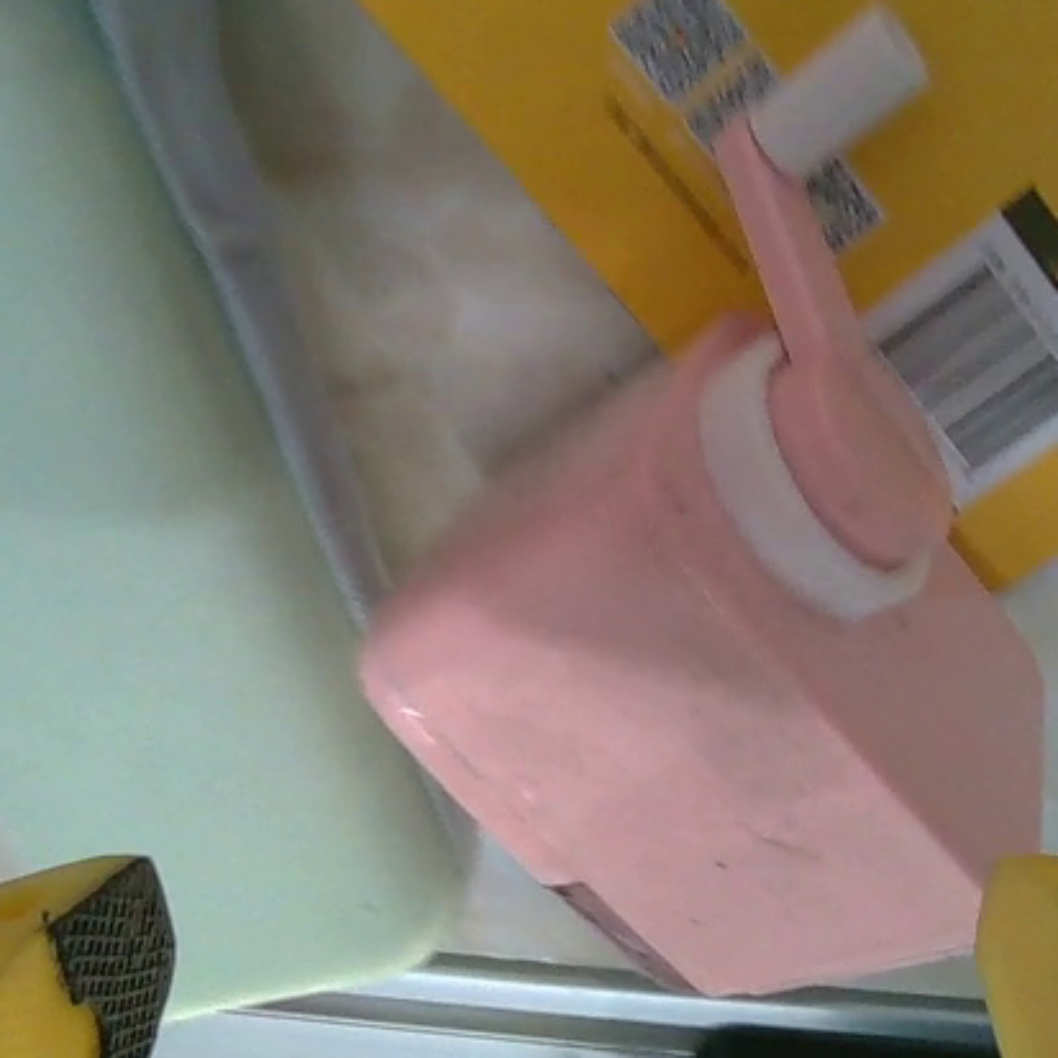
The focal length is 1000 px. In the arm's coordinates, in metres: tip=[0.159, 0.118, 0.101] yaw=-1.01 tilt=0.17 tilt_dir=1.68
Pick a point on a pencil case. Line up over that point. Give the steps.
Pencil case: pixel (29, 464)
Spot straight below the gripper: (615, 734)
Offset right in the image ~ -0.081 m
Offset up in the image ~ 0.026 m
Image right, in the arm's axes = (cos(yaw), sin(yaw)) = (cos(-1.01), sin(-1.01)) = (0.532, -0.847)
Image up, in the arm's axes = (-sin(yaw), cos(yaw)) = (0.847, 0.532)
Move = offset right * image right + offset up * image up = -0.081 * (0.532, -0.847) + 0.026 * (0.847, 0.532) = (-0.021, 0.082) m
New position = tip + move = (0.159, 0.118) + (-0.021, 0.082) = (0.138, 0.200) m
Length of the move = sqrt((-0.021)**2 + 0.082**2) = 0.085 m
Lined up to begin with (within 0.02 m)? 0.085 >= 0.02, so no
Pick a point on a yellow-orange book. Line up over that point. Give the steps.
Yellow-orange book: pixel (1028, 80)
Spot straight below the gripper: (615, 734)
Offset right in the image ~ 0.048 m
Offset up in the image ~ 0.073 m
Image right, in the arm's axes = (cos(yaw), sin(yaw)) = (cos(-1.01), sin(-1.01)) = (0.532, -0.847)
Image up, in the arm's axes = (-sin(yaw), cos(yaw)) = (0.847, 0.532)
Move = offset right * image right + offset up * image up = 0.048 * (0.532, -0.847) + 0.073 * (0.847, 0.532) = (0.087, -0.002) m
New position = tip + move = (0.159, 0.118) + (0.087, -0.002) = (0.246, 0.116) m
Length of the move = sqrt(0.087**2 + (-0.002)**2) = 0.087 m
Lined up to begin with (within 0.02 m)? 0.087 >= 0.02, so no
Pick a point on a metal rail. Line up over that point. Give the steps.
Metal rail: pixel (413, 1028)
Spot straight below the gripper: (615, 734)
Offset right in the image ~ -0.053 m
Offset up in the image ~ -0.126 m
Image right, in the arm's axes = (cos(yaw), sin(yaw)) = (cos(-1.01), sin(-1.01)) = (0.532, -0.847)
Image up, in the arm's axes = (-sin(yaw), cos(yaw)) = (0.847, 0.532)
Move = offset right * image right + offset up * image up = -0.053 * (0.532, -0.847) + (-0.126) * (0.847, 0.532) = (-0.135, -0.022) m
New position = tip + move = (0.159, 0.118) + (-0.135, -0.022) = (0.024, 0.096) m
Length of the move = sqrt((-0.135)**2 + (-0.022)**2) = 0.137 m
Lined up to begin with (within 0.02 m)? 0.137 >= 0.02, so no
